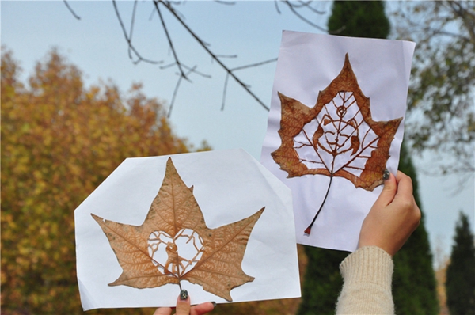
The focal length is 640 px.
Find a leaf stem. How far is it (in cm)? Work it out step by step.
Location: (320, 209)
Edge pixels: (307, 234), (332, 174)
Apparent span = sqrt((332 - 307)^2 + (234 - 174)^2) = 65 px
Real span: about 9.9 cm
Distance from the camera = focal length * real span / apparent span = 640 * 9.9 / 65 = 97.5 cm
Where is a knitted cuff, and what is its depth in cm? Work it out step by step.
Location: (368, 267)
Edge pixels: (340, 265), (393, 268)
Apparent span = sqrt((393 - 340)^2 + (268 - 265)^2) = 53 px
Real span: about 7.4 cm
Distance from the camera = focal length * real span / apparent span = 640 * 7.4 / 53 = 89.4 cm
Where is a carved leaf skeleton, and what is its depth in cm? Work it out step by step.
Location: (336, 136)
Edge pixels: (280, 128), (389, 144)
Apparent span = sqrt((389 - 280)^2 + (144 - 128)^2) = 110 px
Real span: about 16.8 cm
Distance from the camera = focal length * real span / apparent span = 640 * 16.8 / 110 = 97.7 cm
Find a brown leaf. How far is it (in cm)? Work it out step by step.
Location: (175, 234)
Edge pixels: (93, 217), (243, 255)
Apparent span = sqrt((243 - 93)^2 + (255 - 217)^2) = 155 px
Real span: about 22.7 cm
Distance from the camera = focal length * real span / apparent span = 640 * 22.7 / 155 = 93.7 cm
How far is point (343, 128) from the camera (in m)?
0.971
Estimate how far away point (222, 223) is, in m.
0.938
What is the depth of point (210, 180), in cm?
94.4
